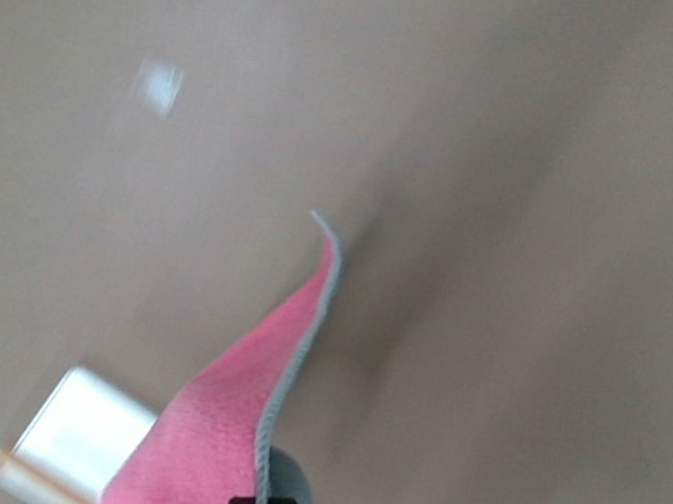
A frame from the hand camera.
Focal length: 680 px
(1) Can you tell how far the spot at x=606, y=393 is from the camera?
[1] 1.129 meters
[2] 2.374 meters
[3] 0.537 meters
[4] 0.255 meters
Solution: [3] 0.537 meters
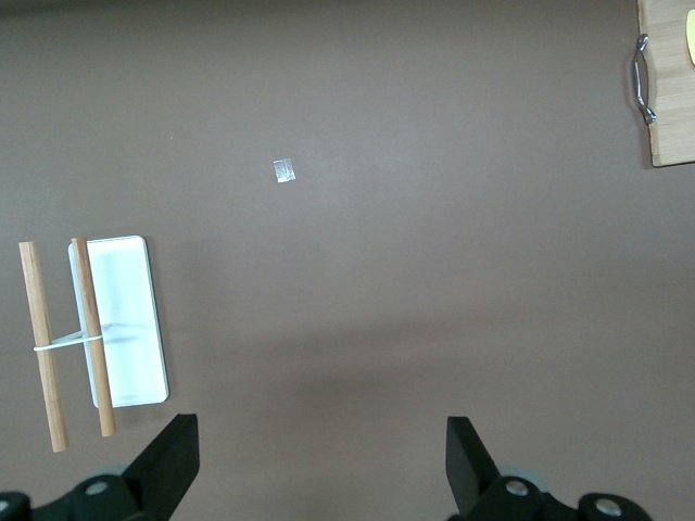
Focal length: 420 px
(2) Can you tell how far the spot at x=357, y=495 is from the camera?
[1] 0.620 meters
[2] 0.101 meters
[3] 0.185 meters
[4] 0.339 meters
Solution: [1] 0.620 meters
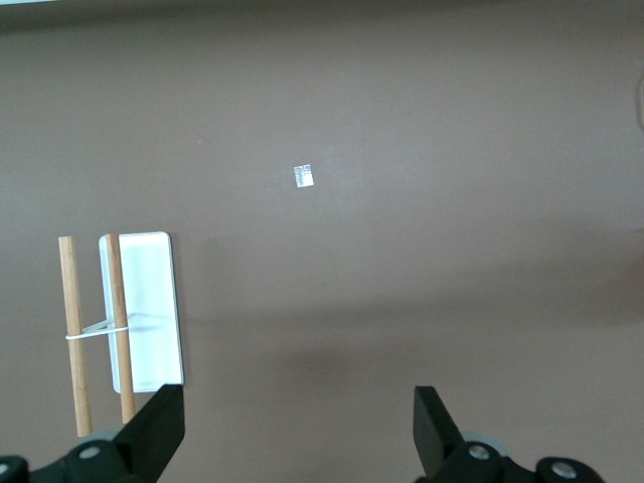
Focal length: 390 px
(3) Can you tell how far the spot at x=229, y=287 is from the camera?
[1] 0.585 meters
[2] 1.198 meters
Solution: [1] 0.585 meters
